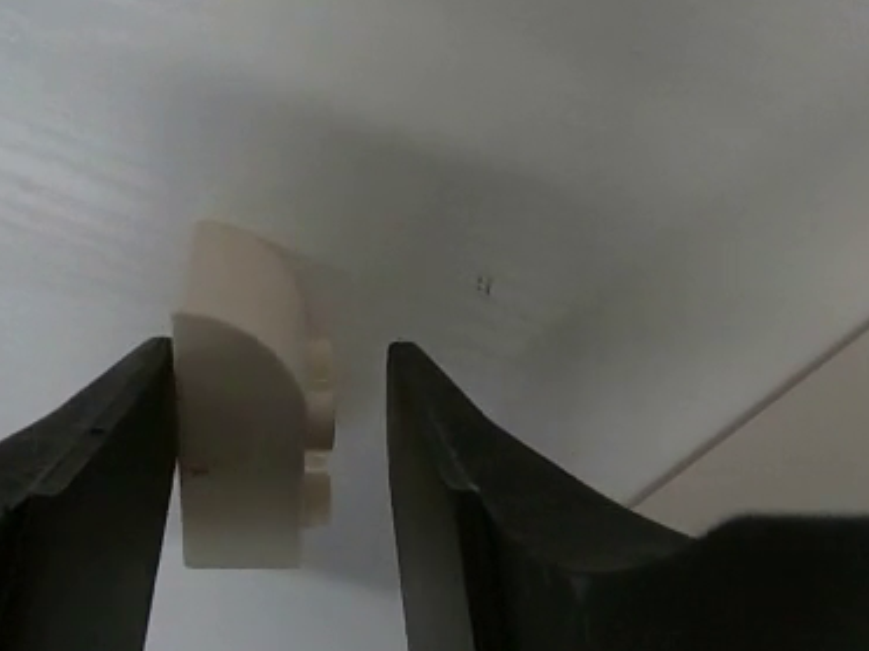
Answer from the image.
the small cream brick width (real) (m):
0.024
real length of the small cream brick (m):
0.054
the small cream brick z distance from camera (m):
0.135
